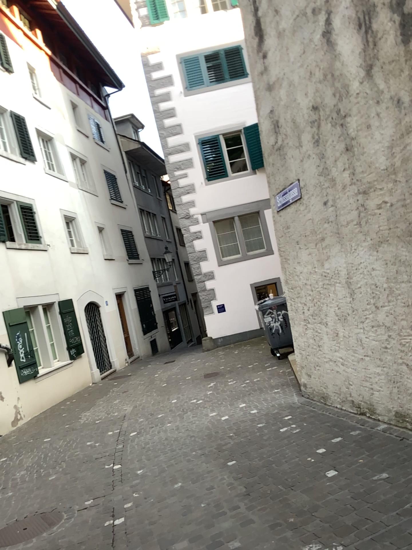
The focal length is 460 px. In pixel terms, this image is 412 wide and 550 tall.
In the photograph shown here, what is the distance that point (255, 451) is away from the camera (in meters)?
4.62

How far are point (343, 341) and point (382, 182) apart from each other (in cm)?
185

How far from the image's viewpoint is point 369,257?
155 inches

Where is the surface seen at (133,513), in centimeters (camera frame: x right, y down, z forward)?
(-64, 219, 408)

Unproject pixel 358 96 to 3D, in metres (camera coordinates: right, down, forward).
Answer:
(1.22, -1.37, 3.63)

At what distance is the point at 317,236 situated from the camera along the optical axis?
4980 millimetres

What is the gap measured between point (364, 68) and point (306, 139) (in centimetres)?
129

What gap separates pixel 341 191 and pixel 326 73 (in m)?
1.06

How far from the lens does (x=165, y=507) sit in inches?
158

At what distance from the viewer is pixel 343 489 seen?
3201mm

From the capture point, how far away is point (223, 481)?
4141 millimetres

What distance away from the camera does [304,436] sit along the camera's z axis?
458 cm

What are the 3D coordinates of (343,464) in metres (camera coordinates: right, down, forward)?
(1.10, 1.55, 3.63)

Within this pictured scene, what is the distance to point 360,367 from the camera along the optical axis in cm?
447

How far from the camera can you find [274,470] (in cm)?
397
